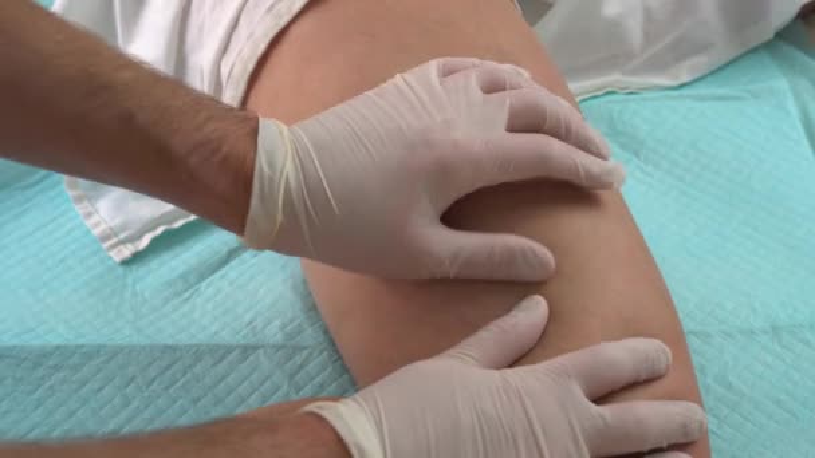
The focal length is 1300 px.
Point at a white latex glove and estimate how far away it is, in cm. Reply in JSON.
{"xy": [418, 173], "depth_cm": 66.8}
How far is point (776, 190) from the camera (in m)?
0.881
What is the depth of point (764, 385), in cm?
76.8
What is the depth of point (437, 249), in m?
0.663
